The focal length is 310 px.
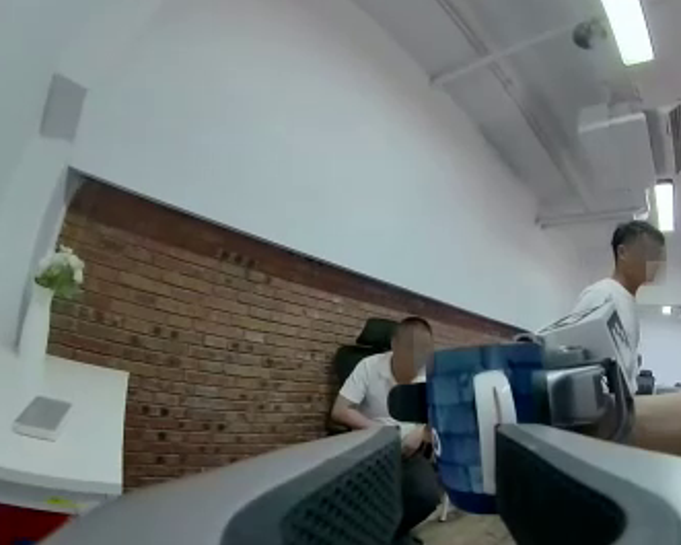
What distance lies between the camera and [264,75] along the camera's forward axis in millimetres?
1386

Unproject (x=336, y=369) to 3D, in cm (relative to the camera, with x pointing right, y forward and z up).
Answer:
(-3.7, 168.0, -51.9)

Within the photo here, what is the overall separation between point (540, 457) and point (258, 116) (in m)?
1.577

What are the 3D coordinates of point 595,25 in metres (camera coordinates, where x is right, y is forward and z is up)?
(1.172, 0.987, 1.333)

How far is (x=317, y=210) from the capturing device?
61.25 inches

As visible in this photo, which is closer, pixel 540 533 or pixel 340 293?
pixel 540 533

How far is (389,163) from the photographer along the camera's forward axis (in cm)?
179.7

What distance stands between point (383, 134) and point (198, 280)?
1.254m

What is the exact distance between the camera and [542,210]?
116.70 inches

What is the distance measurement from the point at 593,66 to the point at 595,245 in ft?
9.958

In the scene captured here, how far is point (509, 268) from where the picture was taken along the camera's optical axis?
8.393ft

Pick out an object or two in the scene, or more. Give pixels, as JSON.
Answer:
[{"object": "cup", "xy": [476, 424]}]

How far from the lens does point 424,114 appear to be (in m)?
1.962

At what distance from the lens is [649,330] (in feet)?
9.898

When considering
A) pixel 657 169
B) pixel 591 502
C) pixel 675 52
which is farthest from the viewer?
pixel 657 169

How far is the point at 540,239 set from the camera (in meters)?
2.944

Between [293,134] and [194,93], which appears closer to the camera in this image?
[194,93]

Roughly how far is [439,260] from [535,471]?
6.706ft
